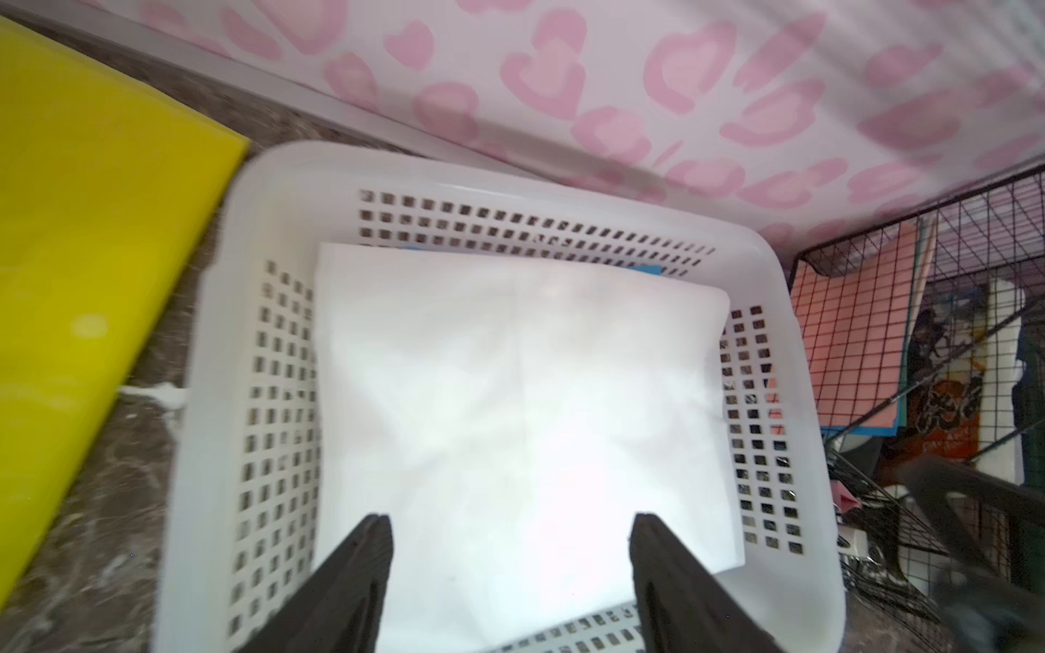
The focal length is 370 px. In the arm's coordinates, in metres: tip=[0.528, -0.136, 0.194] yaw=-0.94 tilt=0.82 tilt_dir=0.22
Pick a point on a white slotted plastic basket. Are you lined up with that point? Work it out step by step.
White slotted plastic basket: at (313, 193)
Where the gripper would land if lowered straight down: (437, 484)
Gap right in the image ≈ -0.067 m
Gap up in the image ≈ 0.119 m
Image right, in the arm's axes = (cos(yaw), sin(yaw)) = (cos(-0.94), sin(-0.94)) = (0.590, -0.808)
Image up, in the arm's axes = (-sin(yaw), cos(yaw)) = (0.808, 0.590)
Move = gap right × image right + gap up × image up = -0.067 × (0.590, -0.808) + 0.119 × (0.808, 0.590) = (0.057, 0.124) m
New position = tip + move = (0.528, -0.136) + (0.057, 0.124) = (0.585, -0.012) m
Distance to move = √(0.057² + 0.124²) = 0.136 m
Lined up (within 0.02 m)? 0.136 ≥ 0.02, so no
